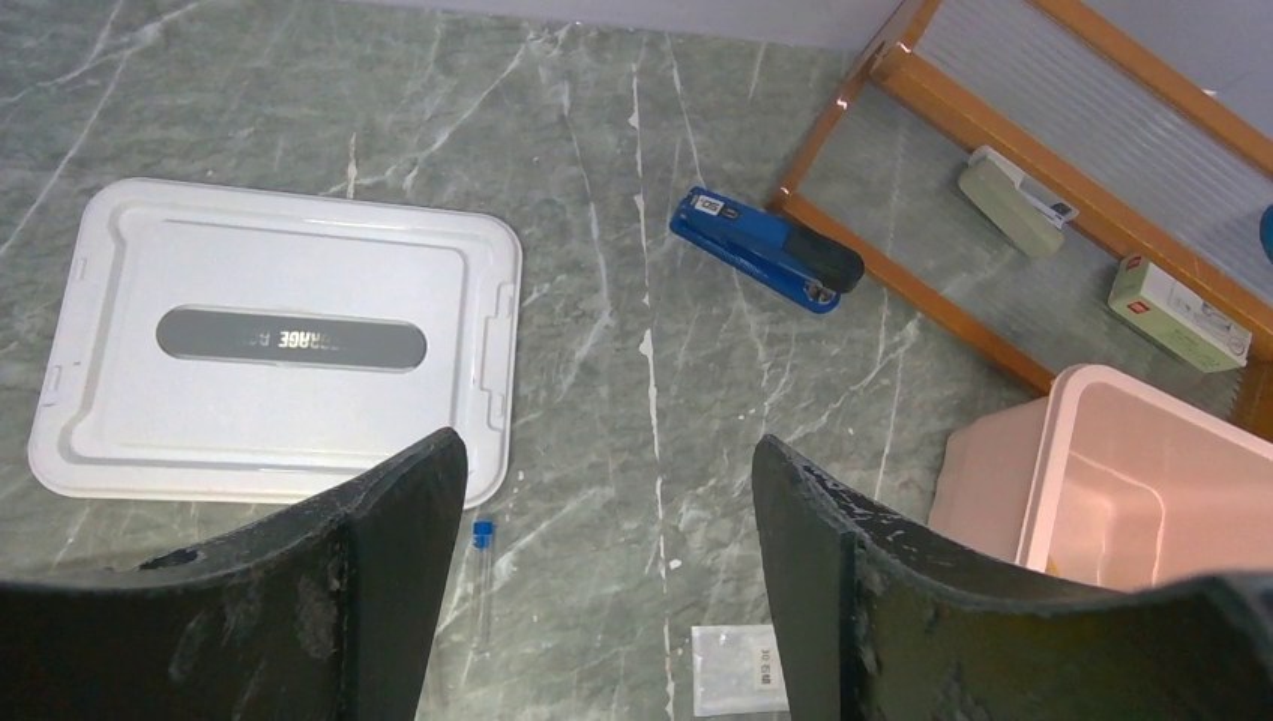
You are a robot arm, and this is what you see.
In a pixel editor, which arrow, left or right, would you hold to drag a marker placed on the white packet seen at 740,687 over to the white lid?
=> Left
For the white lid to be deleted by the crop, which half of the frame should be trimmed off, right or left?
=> Left
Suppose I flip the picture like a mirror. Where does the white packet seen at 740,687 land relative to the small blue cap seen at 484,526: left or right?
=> Left
